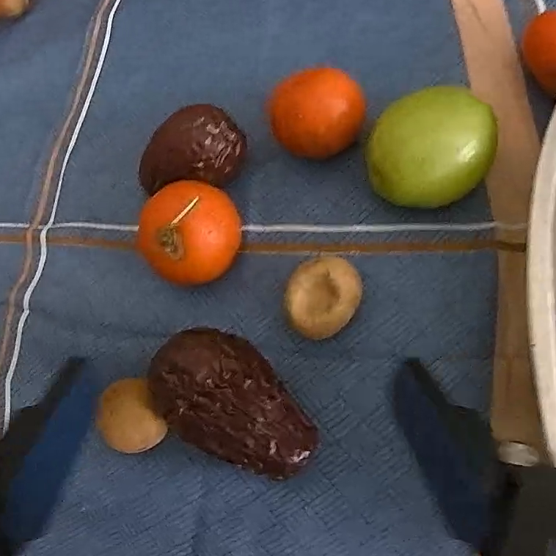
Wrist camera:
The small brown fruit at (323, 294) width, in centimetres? 2.2 centimetres
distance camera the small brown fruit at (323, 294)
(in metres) 0.132 metres
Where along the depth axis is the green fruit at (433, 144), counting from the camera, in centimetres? 12.7 centimetres
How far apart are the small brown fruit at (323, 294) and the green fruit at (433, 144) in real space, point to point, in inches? 2.3 inches
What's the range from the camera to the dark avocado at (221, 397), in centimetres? 12.1 centimetres
